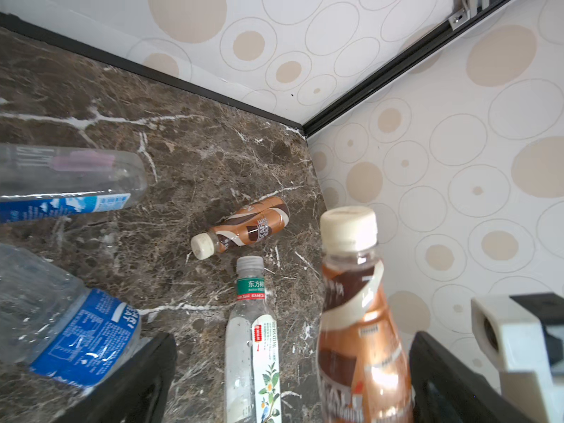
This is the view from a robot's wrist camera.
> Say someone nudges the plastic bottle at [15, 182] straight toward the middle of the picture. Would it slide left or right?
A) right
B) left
A)
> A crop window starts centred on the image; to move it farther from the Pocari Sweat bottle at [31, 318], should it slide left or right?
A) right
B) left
A)
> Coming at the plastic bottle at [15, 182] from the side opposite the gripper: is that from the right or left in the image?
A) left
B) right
A)
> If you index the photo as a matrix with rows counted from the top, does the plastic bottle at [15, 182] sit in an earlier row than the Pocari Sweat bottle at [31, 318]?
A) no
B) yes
B)
